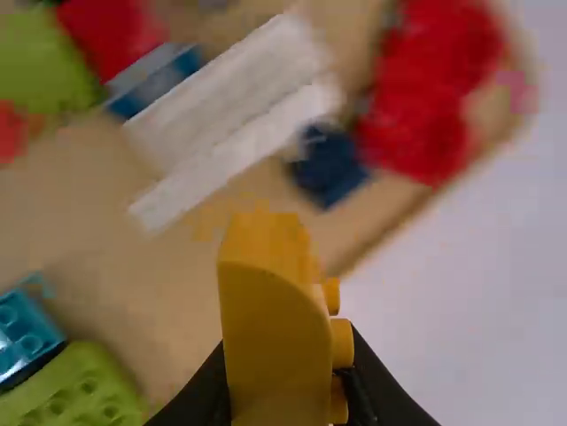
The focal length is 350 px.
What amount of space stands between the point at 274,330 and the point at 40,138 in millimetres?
165

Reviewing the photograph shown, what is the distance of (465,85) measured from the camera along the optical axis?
170 millimetres

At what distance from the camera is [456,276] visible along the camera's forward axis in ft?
0.71

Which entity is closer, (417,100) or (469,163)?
(417,100)

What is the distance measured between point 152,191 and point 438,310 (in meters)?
0.18

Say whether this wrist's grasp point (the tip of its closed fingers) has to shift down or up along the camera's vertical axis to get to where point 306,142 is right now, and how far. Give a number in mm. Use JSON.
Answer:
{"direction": "up", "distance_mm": 67}

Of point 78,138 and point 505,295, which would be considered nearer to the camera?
point 78,138

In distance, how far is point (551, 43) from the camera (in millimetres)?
208

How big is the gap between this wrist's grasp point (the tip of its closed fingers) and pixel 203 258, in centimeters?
10.3

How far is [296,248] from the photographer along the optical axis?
75 millimetres

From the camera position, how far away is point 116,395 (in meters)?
0.17

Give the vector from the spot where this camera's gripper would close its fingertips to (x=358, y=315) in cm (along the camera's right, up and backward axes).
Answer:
(4.0, -2.5, -11.2)

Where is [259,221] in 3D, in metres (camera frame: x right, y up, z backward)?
(-0.007, -0.001, -0.080)

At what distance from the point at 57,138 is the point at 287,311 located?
0.531 feet

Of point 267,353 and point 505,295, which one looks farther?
point 505,295

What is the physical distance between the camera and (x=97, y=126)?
16.9 cm

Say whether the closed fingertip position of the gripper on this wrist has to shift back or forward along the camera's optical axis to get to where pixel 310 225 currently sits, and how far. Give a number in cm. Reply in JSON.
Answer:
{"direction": "forward", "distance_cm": 9.7}

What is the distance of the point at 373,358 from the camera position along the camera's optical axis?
0.07m

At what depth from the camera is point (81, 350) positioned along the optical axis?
16.4 centimetres

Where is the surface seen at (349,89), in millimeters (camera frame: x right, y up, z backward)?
(32, 69, -188)

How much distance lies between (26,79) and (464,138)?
20.0 centimetres

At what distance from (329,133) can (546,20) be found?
0.544ft

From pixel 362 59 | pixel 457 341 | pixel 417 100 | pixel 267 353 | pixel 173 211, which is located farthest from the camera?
pixel 457 341

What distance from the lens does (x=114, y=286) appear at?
0.18 m

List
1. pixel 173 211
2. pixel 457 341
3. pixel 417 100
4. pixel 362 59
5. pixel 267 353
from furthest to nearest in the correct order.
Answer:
pixel 457 341, pixel 362 59, pixel 417 100, pixel 173 211, pixel 267 353

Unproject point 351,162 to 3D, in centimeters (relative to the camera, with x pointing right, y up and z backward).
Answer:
(2.7, 2.4, -15.8)

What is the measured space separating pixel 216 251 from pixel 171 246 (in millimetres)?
24
